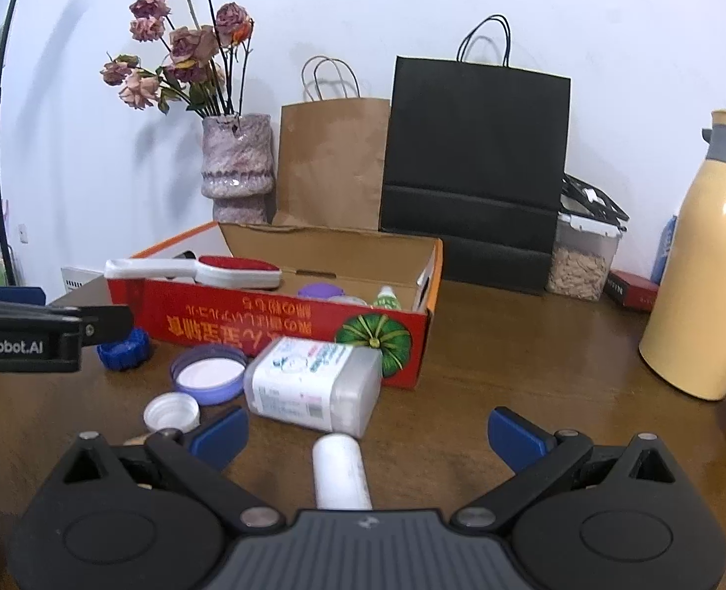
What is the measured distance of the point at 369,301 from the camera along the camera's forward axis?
44.0 cm

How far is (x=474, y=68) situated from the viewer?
42.6cm

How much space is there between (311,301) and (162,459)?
0.205 metres

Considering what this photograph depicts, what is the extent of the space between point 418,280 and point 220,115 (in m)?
0.421

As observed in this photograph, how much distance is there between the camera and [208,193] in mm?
587

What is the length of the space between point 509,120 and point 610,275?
30.8 centimetres

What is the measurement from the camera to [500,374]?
312 millimetres

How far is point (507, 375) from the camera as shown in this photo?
31.1 centimetres

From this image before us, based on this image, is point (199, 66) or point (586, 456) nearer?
point (586, 456)

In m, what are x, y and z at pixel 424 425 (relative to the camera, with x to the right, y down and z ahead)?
(0.044, 0.093, 0.249)

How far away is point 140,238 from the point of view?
84.5 centimetres

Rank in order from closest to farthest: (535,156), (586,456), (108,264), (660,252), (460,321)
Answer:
(586,456) → (108,264) → (460,321) → (535,156) → (660,252)

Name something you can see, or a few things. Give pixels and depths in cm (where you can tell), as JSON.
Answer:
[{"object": "white tube", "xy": [342, 475], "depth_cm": 17.4}, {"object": "clear plastic container", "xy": [314, 391]}, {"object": "wooden table", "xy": [517, 361], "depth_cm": 33.2}]

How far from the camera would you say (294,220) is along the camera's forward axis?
626mm

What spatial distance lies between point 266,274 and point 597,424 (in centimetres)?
37.8

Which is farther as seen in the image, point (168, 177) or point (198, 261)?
point (168, 177)

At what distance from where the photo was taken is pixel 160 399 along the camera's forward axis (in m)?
0.229

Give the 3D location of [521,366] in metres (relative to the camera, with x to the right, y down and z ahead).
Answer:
(0.152, 0.067, 0.325)
